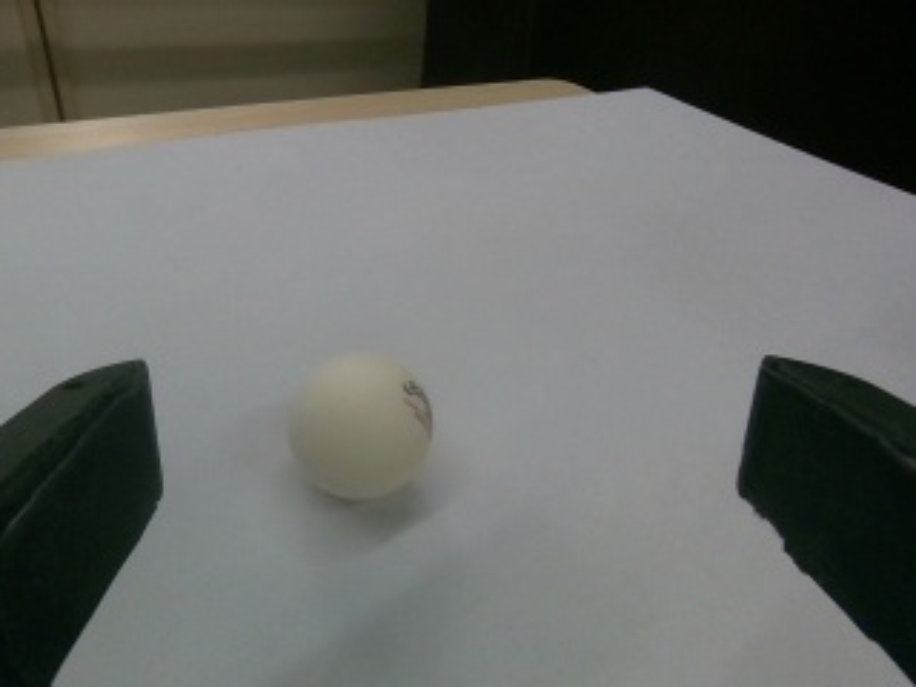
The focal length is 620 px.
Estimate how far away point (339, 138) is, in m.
0.38
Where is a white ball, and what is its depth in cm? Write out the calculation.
Pixel: (362, 410)
Endpoints: (360, 356), (360, 499)
Size in pixels = 499 - 356 = 143 px
True size ≈ 3.7 cm
Depth = focal length × true size / size in pixels = 620 × 3.7 / 143 = 16.0 cm
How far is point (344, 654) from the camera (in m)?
0.14
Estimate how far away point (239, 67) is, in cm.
144.1
